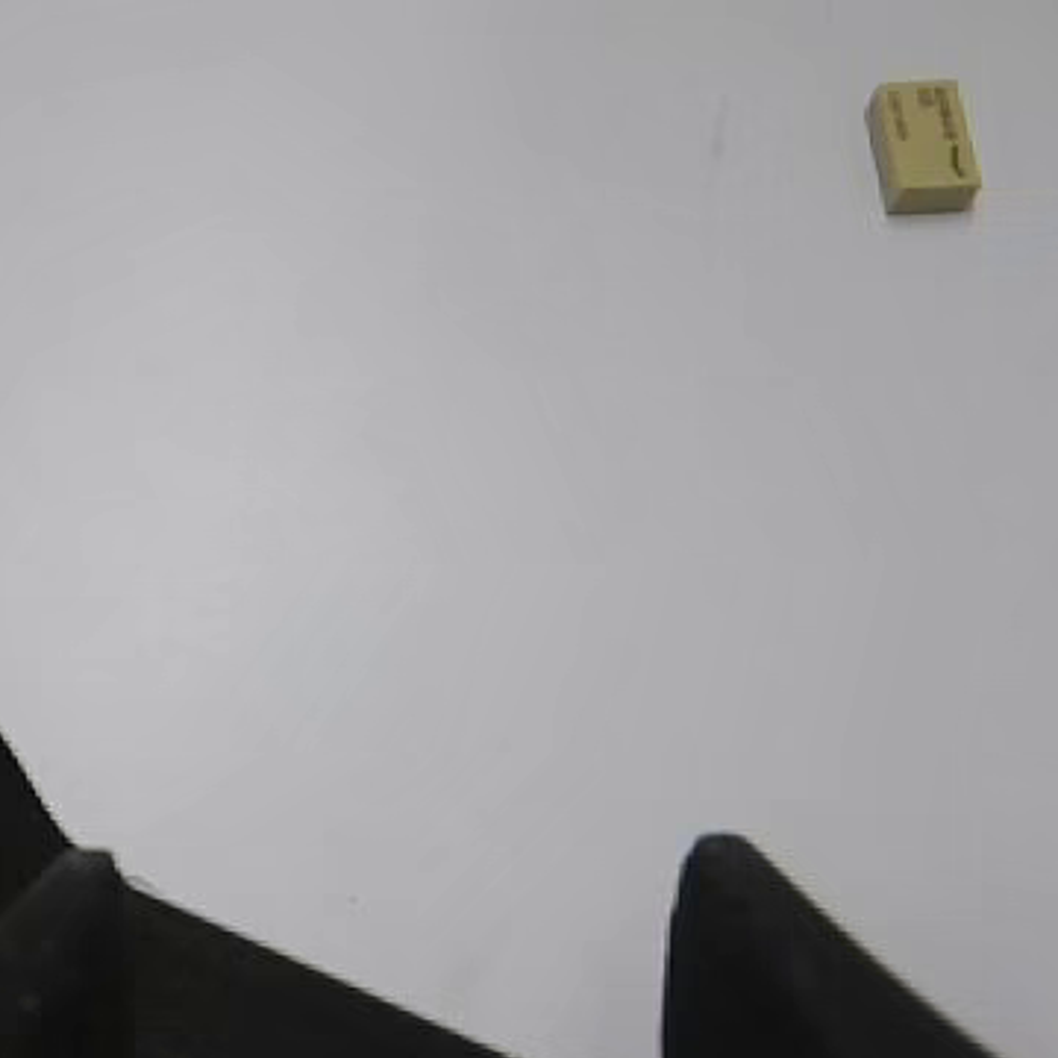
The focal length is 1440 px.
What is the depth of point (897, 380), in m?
0.352
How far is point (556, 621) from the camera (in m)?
0.331
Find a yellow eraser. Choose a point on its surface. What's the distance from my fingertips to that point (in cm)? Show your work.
Where the fingertips would meet: pixel (409, 952), depth ≈ 12.1 cm
Yellow eraser: pixel (924, 160), depth ≈ 36.1 cm
Ahead = object depth − fingertip depth = 36.1 − 12.1 = 24.0 cm
Right of the fingertips ≈ 12.5 cm
Down from the fingertips ≈ -14.7 cm
Distance = √(ahead² + right² + down²) = √(24.0² + 12.5² + (-14.7)²) = 30.8 cm
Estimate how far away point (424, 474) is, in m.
0.342
